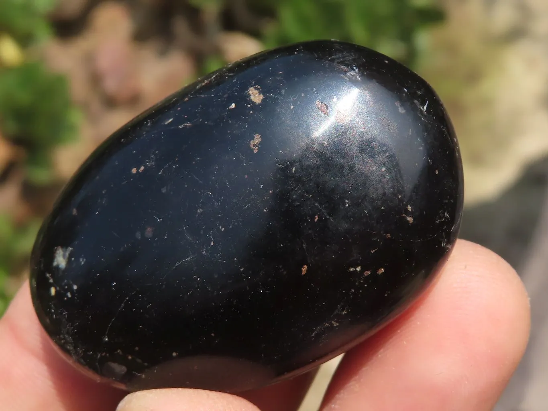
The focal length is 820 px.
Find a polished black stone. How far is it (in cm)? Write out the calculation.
Pixel: (251, 222)
Opposite edges: (43, 327), (448, 120)
Size in pixels = sqrt((448 - 43)^2 + (327 - 120)^2) = 455 px
True size: about 5.8 cm
Distance from the camera = focal length * true size / size in pixels = 820 * 5.8 / 455 = 10.5 cm
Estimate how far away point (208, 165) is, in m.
0.104
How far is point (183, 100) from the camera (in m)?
0.110
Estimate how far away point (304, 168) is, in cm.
10.4
